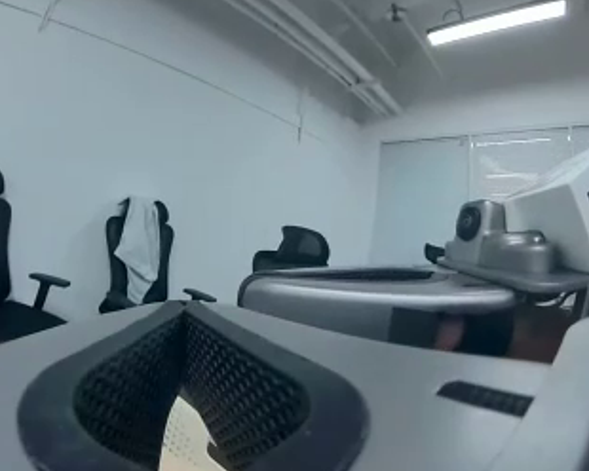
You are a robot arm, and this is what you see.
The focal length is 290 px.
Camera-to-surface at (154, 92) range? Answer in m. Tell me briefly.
Depth: 1.6 m.

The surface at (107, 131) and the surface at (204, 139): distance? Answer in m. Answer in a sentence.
I get 0.8 m.

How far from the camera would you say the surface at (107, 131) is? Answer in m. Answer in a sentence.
That's 1.4 m.

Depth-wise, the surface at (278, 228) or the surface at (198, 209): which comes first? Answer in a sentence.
It looks like the surface at (198, 209) is nearer.

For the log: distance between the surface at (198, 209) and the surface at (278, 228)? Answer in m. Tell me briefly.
Around 0.9 m.

